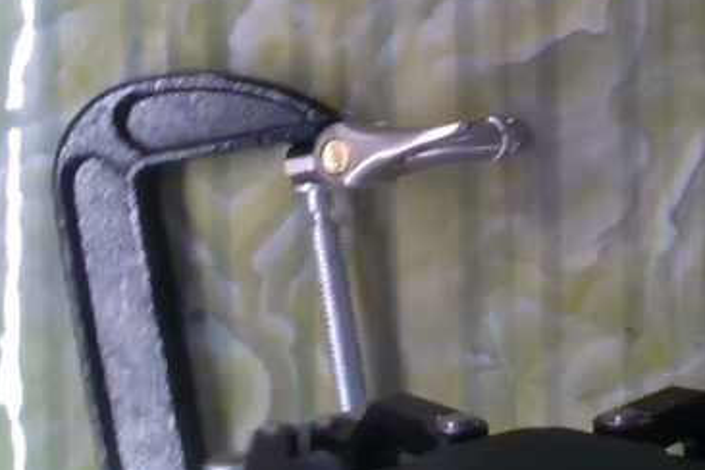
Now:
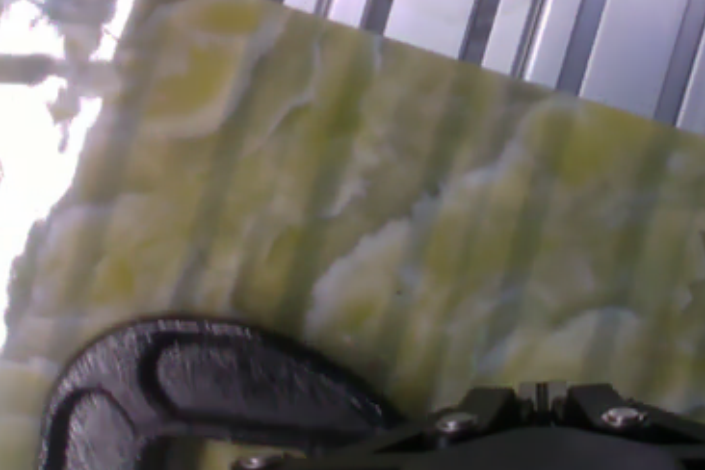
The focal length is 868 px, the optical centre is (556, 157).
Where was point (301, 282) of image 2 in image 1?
[218, 40]
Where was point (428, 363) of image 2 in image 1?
[336, 70]
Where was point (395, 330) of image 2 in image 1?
[303, 55]
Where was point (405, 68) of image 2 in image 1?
out of view
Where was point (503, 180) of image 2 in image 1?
out of view
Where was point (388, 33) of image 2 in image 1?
out of view
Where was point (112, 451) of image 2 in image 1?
[111, 196]
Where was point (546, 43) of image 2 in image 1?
out of view
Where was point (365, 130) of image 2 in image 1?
out of view
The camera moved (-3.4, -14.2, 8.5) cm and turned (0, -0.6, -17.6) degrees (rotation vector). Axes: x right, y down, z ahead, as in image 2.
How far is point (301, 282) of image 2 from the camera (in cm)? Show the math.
Same point in image 1: (218, 40)
Lens distortion: small
Corrected for the turn = (218, 40) rotated by (0, 0.6, 17.6) degrees = (279, -55)
Shift in y = -55 − 282 = -337 px
Pixels from centre = -55 − 157 = -212 px
Depth = (focal length × move down − pixels from centre × move ahead) / shift = (868 × (-14.2) − (-212) × 8.5) / (-337) = (-12325.6 − (-1802)) / (-337) = -10523.6 / (-337) = 31.2 cm
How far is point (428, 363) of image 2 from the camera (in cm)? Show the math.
Same point in image 1: (336, 70)
Lens distortion: small
Corrected for the turn = (336, 70) rotated by (0, 0.6, 17.6) degrees = (382, 9)
Shift in y = 9 − 363 = -354 px
Pixels from centre = 9 − 157 = -148 px
Depth = (focal length × move down − pixels from centre × move ahead) / shift = (868 × (-14.2) − (-148) × 8.5) / (-354) = (-12325.6 − (-1258)) / (-354) = -11067.6 / (-354) = 31.3 cm
